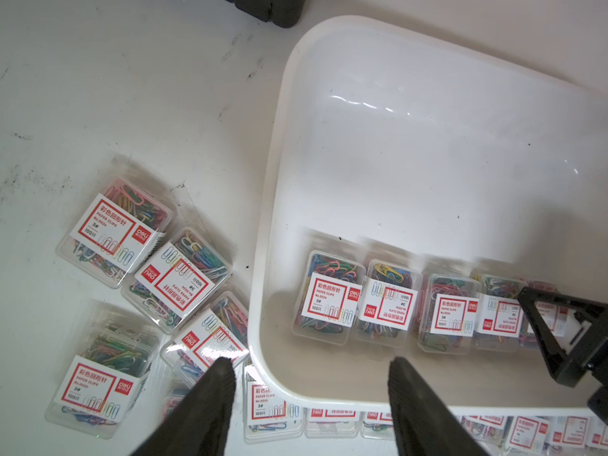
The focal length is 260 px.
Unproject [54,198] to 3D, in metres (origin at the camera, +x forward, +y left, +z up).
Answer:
(0.209, 0.197, 0.022)

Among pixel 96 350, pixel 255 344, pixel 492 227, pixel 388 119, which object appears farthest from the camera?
pixel 492 227

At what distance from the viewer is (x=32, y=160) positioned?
0.206 meters

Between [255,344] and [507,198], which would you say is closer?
[255,344]

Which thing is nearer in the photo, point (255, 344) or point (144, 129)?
point (255, 344)

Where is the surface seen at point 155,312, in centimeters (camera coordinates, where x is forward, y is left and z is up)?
(20.4, 11.6, -6.2)

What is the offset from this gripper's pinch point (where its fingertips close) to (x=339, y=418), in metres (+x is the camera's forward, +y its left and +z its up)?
(0.133, -0.029, -0.111)

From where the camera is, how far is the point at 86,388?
195mm

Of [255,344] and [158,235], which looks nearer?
[255,344]

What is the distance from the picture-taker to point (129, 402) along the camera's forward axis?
7.95 inches

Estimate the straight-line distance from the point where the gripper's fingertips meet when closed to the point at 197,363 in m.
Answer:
0.151

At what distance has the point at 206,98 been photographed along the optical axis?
0.221 meters

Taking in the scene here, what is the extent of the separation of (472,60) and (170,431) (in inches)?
9.70

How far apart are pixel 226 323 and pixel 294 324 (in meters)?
0.058

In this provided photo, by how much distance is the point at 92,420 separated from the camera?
7.83 inches

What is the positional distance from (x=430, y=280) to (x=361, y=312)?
0.255 ft

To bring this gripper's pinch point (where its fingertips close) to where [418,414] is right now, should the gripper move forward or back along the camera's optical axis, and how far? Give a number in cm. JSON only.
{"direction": "back", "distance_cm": 2.6}

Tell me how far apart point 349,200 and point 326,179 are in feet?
0.093

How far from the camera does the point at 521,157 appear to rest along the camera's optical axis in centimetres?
26.2

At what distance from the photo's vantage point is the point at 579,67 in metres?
0.274

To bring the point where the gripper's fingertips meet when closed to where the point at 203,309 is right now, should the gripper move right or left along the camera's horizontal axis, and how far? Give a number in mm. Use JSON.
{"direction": "left", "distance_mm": 84}

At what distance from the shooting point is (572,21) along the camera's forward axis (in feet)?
0.890

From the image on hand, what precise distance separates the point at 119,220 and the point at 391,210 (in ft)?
0.749

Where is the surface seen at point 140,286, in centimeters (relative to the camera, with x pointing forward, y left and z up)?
(19.9, 12.5, -4.2)

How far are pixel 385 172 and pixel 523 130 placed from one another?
141mm

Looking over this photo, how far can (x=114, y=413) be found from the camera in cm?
19.9

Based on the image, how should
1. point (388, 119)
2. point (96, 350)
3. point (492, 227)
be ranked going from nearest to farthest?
1. point (96, 350)
2. point (388, 119)
3. point (492, 227)
